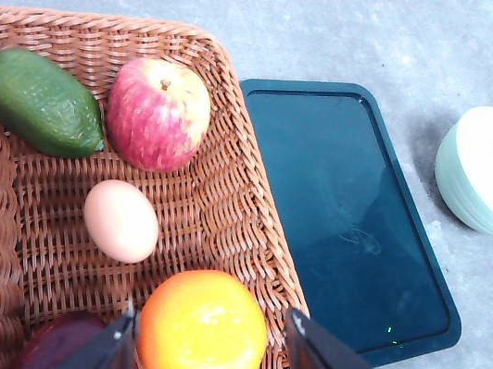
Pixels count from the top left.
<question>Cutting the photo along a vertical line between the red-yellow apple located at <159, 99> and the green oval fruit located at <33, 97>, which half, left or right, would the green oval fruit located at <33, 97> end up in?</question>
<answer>left</answer>
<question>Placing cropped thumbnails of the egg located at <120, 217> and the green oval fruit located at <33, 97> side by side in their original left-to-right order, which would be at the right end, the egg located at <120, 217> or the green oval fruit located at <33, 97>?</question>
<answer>the egg</answer>
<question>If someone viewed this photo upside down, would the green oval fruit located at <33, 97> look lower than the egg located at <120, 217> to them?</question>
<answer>yes</answer>
